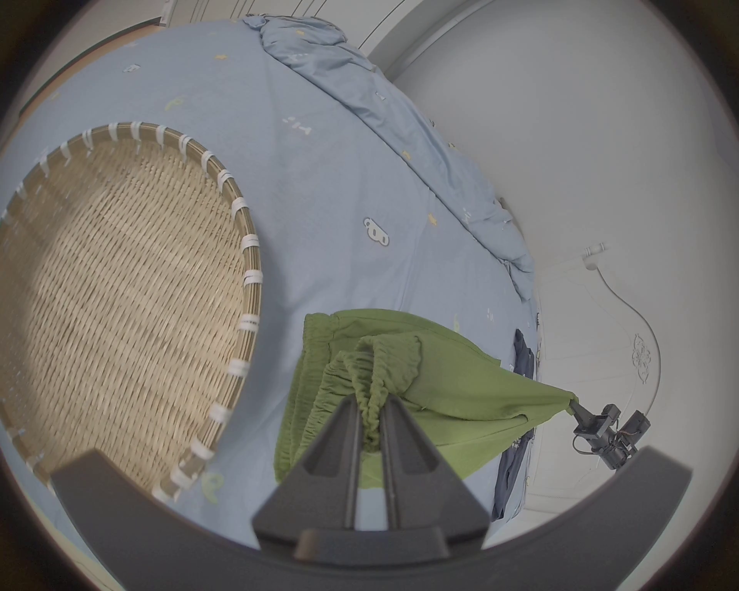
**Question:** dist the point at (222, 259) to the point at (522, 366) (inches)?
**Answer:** 31.7

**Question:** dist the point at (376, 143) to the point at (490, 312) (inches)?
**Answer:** 20.3

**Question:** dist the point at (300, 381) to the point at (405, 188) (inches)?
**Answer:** 15.8

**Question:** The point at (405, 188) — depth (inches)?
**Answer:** 15.2

